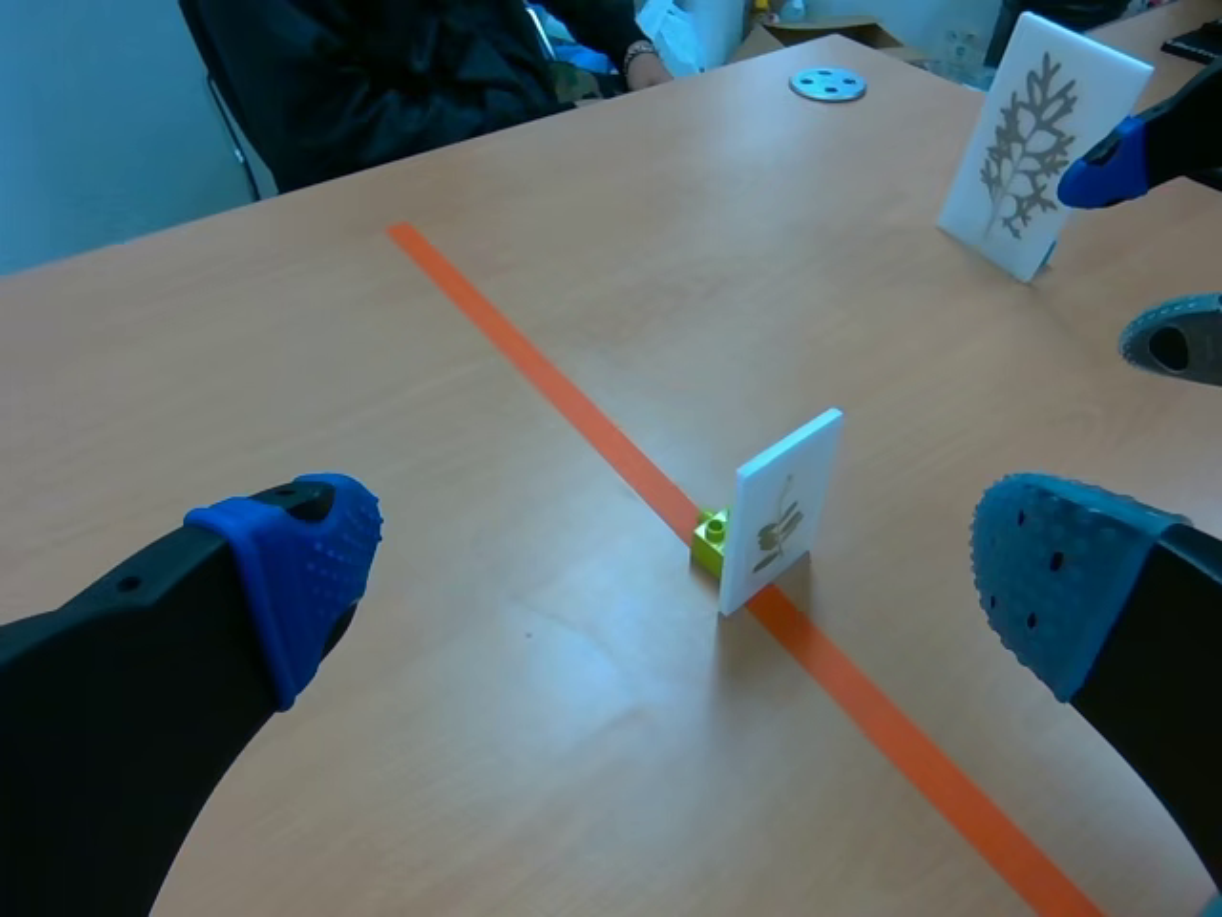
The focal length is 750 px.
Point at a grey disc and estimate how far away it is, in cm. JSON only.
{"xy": [825, 86], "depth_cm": 67.5}
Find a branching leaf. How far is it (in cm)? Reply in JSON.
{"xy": [1032, 144], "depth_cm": 47.7}
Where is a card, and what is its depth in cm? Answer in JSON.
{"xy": [787, 505], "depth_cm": 32.1}
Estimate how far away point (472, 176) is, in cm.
57.7
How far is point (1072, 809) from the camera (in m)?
0.288
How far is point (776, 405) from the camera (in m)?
0.425
